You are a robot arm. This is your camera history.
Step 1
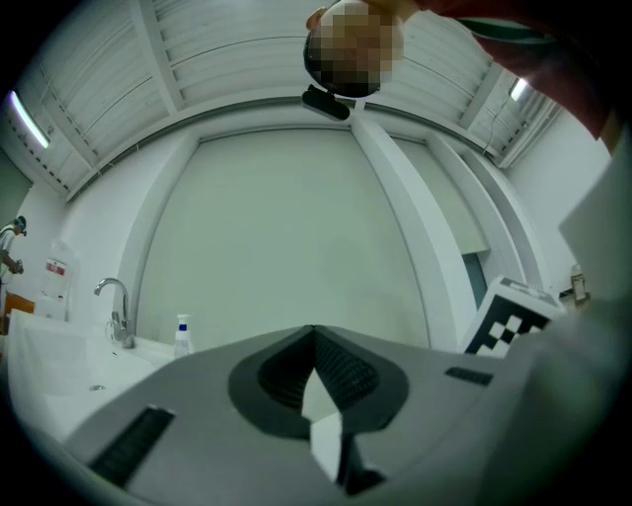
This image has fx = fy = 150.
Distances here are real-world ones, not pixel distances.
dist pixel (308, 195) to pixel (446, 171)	1.685 m
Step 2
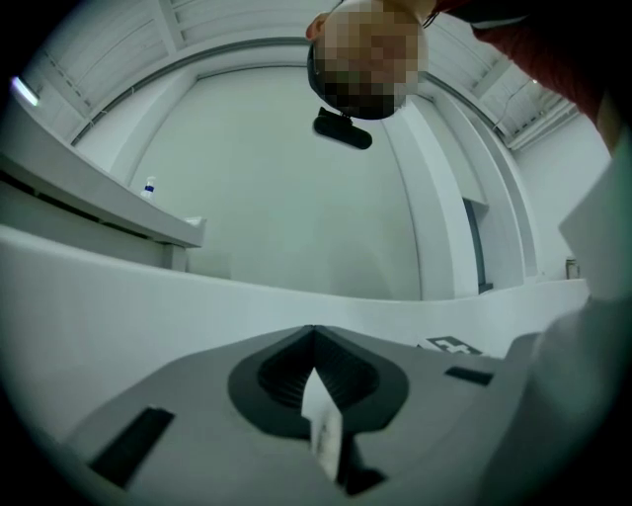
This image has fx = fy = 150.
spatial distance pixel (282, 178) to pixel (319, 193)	0.164 m
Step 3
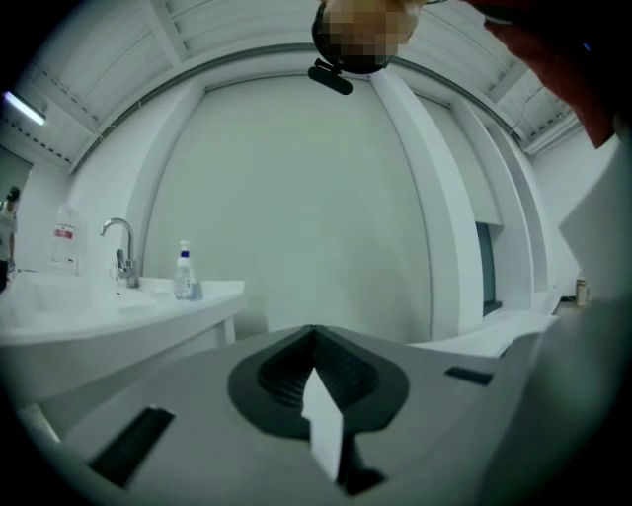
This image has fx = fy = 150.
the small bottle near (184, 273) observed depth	0.347 m
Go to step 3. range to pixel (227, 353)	0.063 m
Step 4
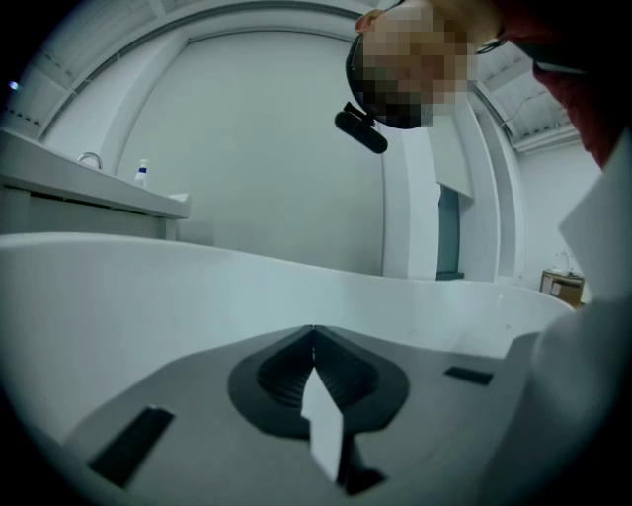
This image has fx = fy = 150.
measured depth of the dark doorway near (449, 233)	0.905 m
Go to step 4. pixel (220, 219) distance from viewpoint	0.573 m
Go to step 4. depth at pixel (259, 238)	0.613 m
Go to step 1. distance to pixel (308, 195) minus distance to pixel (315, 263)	0.161 m
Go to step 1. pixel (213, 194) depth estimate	0.799 m
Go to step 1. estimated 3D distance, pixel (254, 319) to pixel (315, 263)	0.368 m
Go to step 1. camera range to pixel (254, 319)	0.569 m
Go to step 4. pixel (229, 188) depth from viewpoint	0.576 m
